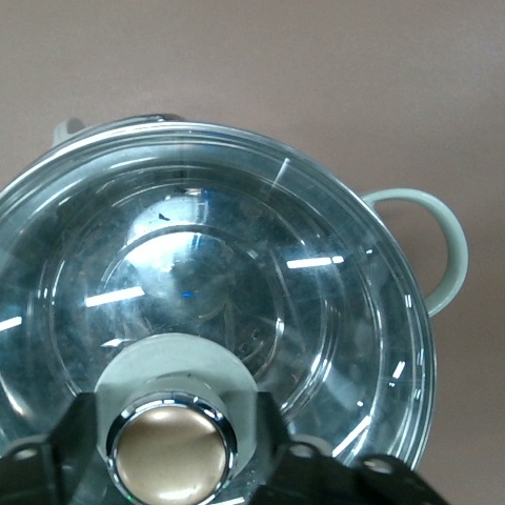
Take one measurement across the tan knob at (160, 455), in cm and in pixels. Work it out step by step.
Actual span ≈ 3.8 cm
Endpoints: (116, 455), (227, 455)
Apparent span = 227 − 116 = 111 px
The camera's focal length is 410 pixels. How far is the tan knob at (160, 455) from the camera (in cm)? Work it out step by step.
Depth = focal length × actual span ÷ apparent span = 410 × 3.8 ÷ 111 = 14.0 cm
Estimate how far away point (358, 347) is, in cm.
19.9
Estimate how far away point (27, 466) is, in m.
0.106
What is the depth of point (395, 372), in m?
0.194
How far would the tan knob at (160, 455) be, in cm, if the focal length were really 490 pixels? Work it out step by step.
Depth = focal length × actual span ÷ apparent span = 490 × 3.8 ÷ 111 = 16.8 cm
